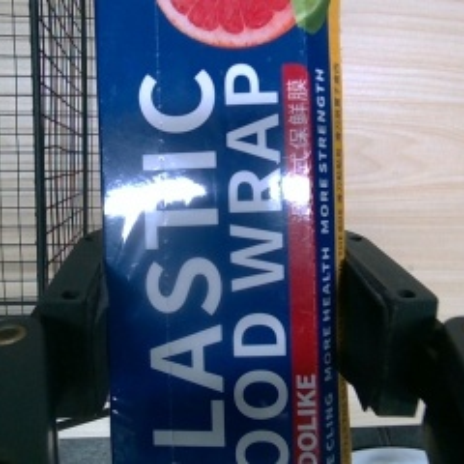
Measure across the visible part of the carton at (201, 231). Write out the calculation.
True size ≈ 4.6 cm
Edges: (102, 235), (332, 228)
Size in pixels = √((332 − 102)² + (235 − 228)²) = 230 px
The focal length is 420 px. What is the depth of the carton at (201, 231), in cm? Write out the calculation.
Distance from the camera = focal length × true size / size in pixels = 420 × 4.6 / 230 = 8.4 cm
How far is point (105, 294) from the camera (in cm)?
8.5
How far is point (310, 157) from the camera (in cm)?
8.2
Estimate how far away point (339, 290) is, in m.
0.086
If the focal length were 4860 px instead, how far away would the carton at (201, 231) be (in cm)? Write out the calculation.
Distance from the camera = focal length × true size / size in pixels = 4860 × 4.6 / 230 = 97.2 cm
